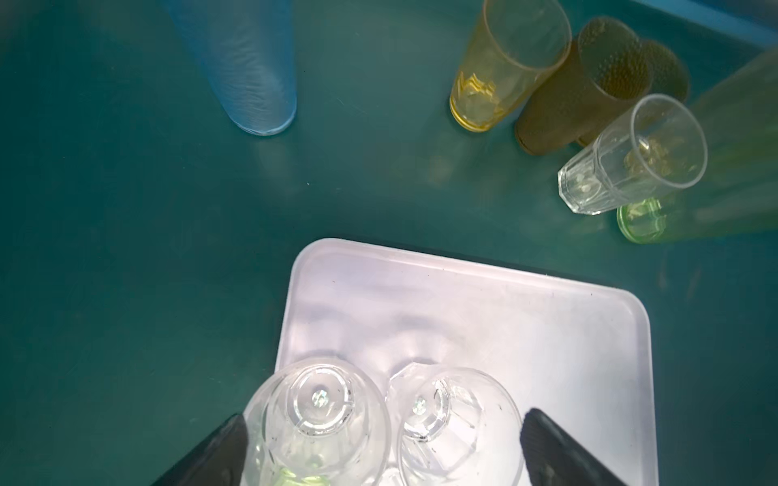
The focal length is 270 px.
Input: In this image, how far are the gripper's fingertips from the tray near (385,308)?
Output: approx. 6.3 inches
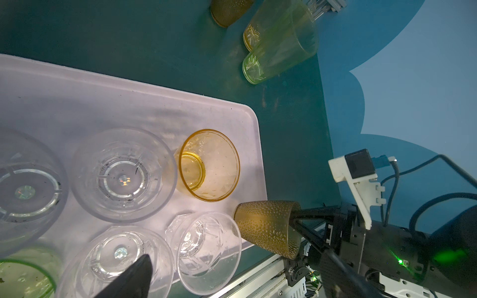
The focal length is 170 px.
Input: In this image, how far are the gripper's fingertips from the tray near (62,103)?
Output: approx. 9.8 inches
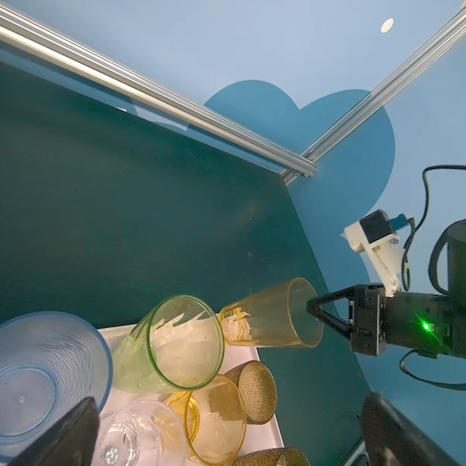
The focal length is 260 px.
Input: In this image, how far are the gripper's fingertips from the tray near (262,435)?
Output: approx. 15.4 inches
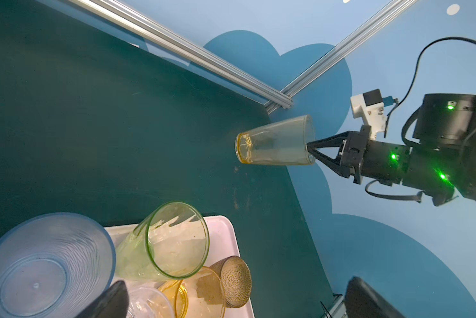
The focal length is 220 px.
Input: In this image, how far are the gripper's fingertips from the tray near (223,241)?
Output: approx. 15.2 inches
